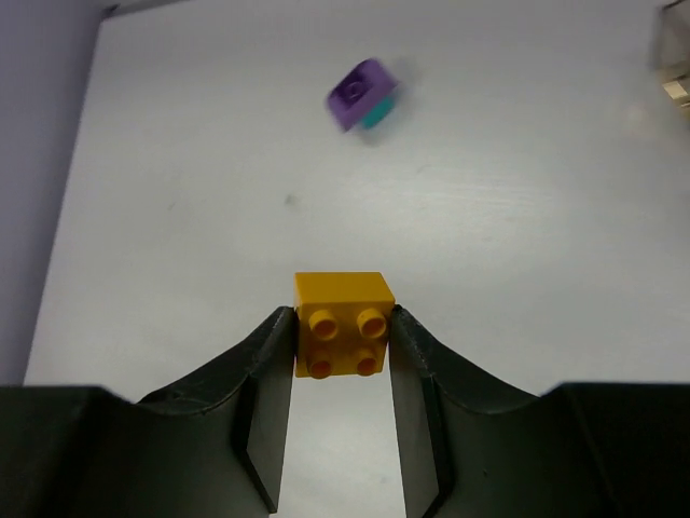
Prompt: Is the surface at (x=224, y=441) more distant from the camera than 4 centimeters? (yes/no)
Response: yes

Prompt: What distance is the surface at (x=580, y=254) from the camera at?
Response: The depth is 29.7 centimeters.

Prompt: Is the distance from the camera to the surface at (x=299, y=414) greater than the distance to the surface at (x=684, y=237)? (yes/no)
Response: yes

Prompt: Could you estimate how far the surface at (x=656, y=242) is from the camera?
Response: It's about 27.5 centimeters away.

